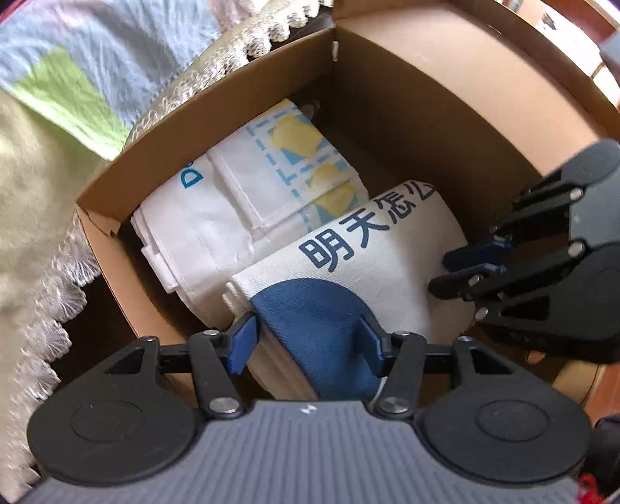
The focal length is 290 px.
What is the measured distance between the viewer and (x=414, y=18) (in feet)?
0.551

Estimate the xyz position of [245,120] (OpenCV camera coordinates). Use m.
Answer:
(-0.052, -0.107, 0.205)

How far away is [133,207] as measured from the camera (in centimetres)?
19.7

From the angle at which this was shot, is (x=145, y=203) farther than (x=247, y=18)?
No

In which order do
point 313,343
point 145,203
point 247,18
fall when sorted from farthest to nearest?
point 247,18
point 145,203
point 313,343

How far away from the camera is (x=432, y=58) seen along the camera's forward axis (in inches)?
5.98

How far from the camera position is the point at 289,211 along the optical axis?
0.637 feet

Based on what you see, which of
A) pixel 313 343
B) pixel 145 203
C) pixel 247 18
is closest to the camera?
pixel 313 343

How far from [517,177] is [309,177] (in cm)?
14.2

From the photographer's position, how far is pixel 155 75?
0.232 meters

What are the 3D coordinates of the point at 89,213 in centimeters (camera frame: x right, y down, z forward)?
(-16.4, -3.3, 16.6)

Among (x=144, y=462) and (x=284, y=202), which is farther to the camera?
(x=284, y=202)

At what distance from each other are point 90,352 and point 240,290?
38.1 centimetres

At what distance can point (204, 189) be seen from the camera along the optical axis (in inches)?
7.81

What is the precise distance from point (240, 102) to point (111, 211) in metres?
0.128

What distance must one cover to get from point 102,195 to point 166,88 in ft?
0.560

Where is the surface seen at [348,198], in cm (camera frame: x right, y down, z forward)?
(2.5, -4.1, 20.1)

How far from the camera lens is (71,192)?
20.5cm

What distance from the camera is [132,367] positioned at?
79mm

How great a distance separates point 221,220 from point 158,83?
199 mm

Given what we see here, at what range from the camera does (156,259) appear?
186mm

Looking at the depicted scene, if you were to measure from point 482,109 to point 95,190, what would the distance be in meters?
0.262
